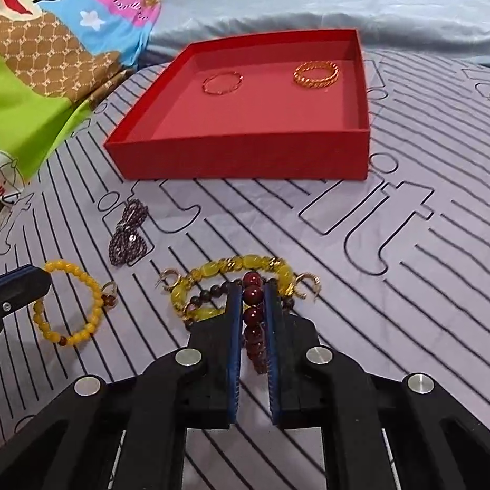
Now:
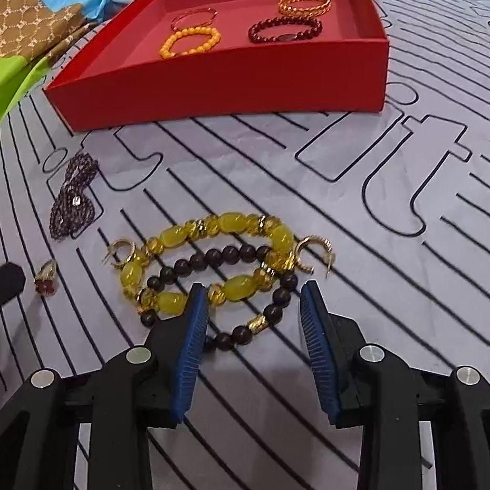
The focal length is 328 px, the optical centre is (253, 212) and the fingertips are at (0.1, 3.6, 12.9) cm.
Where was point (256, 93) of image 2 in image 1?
[272, 164]
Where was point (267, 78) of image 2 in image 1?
[280, 155]
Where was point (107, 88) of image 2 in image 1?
[157, 150]
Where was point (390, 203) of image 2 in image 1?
[363, 251]
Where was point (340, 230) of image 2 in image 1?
[326, 270]
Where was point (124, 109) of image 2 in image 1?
[169, 167]
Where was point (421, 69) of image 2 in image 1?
[404, 140]
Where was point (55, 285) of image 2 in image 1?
[115, 301]
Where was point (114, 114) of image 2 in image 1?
[160, 170]
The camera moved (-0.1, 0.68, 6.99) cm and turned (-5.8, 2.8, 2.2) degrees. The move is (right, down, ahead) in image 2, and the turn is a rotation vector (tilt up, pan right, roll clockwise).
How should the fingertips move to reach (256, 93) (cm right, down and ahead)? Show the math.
In image 1: (272, 164)
Lens distortion: too large to triangulate
Depth ≈ 18.7 cm
Right of the camera ≈ 0.2 cm
Down from the camera ≈ -7.2 cm
From the fingertips = (right, down, depth) − fingertips = (0.2, -7.2, 18.7) − (0.1, 3.6, 12.9) = (0.1, -10.8, 5.8) cm
Between the fingers? no
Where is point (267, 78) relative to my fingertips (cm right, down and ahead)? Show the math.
In image 1: (280, 155)
Lens distortion: too large to triangulate
Depth ≈ 17.6 cm
Right of the camera ≈ 0.8 cm
Down from the camera ≈ -7.7 cm
From the fingertips = (right, down, depth) − fingertips = (0.8, -7.7, 17.6) − (0.1, 3.6, 12.9) = (0.7, -11.3, 4.7) cm
Between the fingers? no
